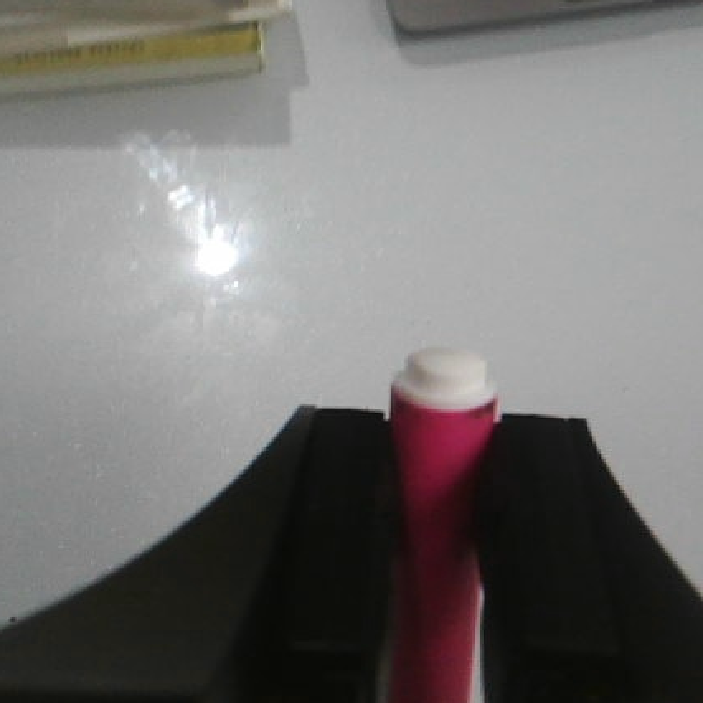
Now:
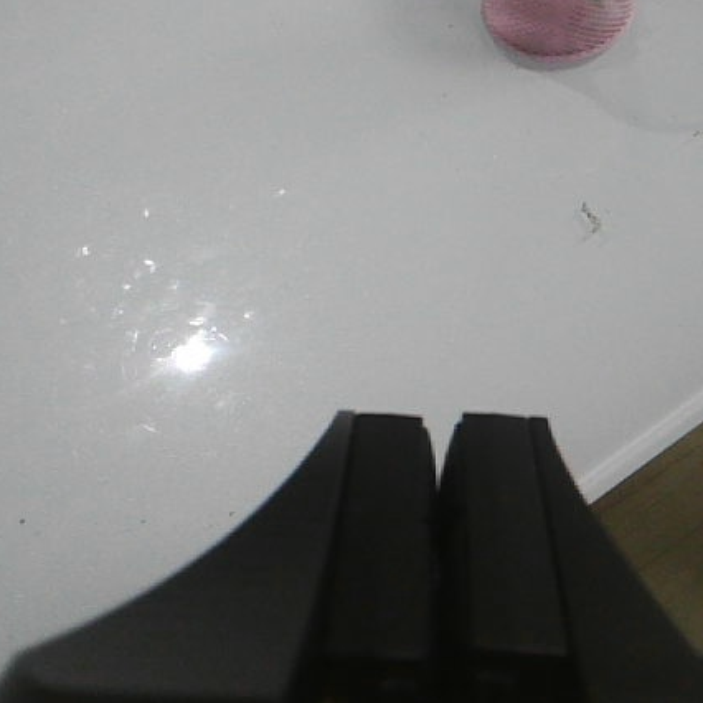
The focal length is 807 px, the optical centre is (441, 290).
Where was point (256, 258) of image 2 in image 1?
out of view
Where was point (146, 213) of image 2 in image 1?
hidden
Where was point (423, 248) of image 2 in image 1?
out of view
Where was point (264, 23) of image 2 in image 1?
[601, 378]
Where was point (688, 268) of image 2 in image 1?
out of view
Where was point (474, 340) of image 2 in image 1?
out of view
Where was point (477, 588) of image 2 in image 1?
on the gripper
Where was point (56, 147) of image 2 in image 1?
hidden
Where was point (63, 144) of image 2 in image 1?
hidden
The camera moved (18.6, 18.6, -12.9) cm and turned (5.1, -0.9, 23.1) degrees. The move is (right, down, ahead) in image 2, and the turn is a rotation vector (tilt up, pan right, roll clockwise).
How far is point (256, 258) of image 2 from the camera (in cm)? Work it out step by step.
Same point in image 1: out of view, so can't triangulate
Depth ≈ 38.6 cm
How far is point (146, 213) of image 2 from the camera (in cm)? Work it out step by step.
Same point in image 1: hidden, so can't triangulate
Depth ≈ 40.4 cm
